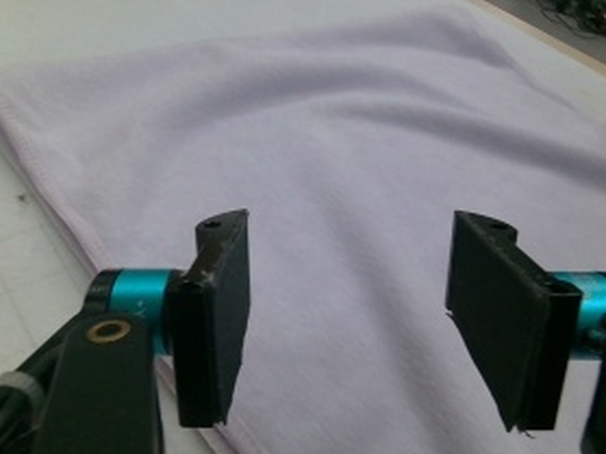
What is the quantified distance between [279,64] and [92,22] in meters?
0.121

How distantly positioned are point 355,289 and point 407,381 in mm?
42

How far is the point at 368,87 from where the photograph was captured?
0.321 m

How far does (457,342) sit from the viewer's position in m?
0.187

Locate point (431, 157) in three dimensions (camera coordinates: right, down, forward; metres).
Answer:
(0.075, -0.041, 0.277)

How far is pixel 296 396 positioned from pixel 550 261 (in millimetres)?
153

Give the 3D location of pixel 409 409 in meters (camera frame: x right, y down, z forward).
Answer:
(0.037, 0.063, 0.162)

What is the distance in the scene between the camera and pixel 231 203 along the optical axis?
0.213m

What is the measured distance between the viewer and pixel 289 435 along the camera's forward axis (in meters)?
0.147

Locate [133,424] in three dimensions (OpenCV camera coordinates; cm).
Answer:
(-1.9, 2.2, 5.2)

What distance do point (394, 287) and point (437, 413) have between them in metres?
0.054

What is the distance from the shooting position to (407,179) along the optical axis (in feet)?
0.842

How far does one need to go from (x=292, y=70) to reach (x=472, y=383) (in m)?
0.224

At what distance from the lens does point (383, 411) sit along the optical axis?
6.27 inches

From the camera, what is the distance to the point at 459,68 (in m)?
0.379

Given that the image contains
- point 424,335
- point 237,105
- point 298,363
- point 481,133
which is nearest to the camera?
point 298,363

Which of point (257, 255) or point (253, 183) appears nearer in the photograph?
point (257, 255)

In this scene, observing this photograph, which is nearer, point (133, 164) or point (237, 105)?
point (133, 164)

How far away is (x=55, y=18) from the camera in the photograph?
29.3cm

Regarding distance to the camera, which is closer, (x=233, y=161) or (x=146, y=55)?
(x=233, y=161)

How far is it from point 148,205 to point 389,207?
115 mm

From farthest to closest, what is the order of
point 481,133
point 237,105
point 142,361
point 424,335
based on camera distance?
point 481,133 → point 237,105 → point 424,335 → point 142,361

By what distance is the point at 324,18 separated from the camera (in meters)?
0.387
